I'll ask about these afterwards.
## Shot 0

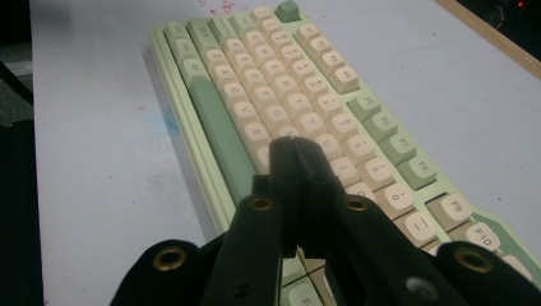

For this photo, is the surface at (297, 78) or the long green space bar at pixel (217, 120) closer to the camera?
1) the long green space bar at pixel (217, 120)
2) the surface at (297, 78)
1
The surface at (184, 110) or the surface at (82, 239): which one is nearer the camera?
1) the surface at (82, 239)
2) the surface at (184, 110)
1
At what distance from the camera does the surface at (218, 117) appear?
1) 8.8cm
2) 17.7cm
2
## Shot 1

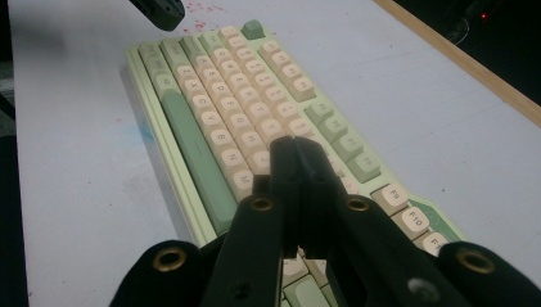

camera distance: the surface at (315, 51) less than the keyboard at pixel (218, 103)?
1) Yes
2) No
2
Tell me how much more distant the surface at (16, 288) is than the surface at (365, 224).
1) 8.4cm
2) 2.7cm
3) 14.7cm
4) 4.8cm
1
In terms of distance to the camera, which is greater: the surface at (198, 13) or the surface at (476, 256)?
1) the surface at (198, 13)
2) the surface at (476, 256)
1
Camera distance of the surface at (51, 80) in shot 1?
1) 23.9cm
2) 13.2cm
1
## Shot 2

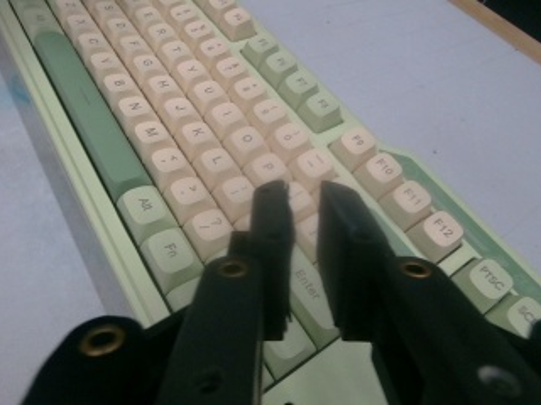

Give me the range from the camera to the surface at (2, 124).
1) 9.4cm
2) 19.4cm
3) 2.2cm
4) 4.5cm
2
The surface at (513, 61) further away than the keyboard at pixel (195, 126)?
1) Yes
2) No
1
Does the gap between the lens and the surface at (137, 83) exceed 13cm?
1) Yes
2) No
1
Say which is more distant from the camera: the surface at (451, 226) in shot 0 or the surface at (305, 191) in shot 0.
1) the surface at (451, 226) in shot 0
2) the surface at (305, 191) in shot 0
1
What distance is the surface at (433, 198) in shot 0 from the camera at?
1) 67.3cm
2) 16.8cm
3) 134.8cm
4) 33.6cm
2
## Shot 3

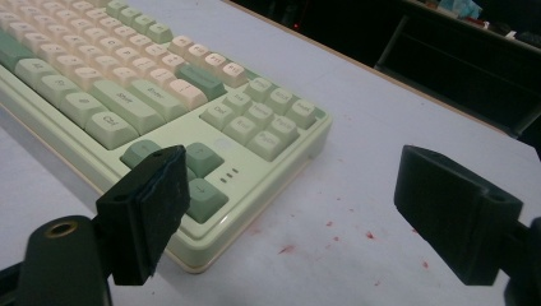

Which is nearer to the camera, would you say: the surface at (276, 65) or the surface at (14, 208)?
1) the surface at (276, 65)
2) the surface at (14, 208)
2
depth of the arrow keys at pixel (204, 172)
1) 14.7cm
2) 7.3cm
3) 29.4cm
1
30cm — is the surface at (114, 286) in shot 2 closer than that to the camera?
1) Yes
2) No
1
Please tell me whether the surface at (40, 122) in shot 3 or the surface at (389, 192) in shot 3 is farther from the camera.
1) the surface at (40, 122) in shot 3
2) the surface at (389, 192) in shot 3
2
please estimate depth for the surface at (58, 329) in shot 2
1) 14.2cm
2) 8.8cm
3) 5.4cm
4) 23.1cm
1
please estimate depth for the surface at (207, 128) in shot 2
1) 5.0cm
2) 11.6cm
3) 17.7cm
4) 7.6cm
3
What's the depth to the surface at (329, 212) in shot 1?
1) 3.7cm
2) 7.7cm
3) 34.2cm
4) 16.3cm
2
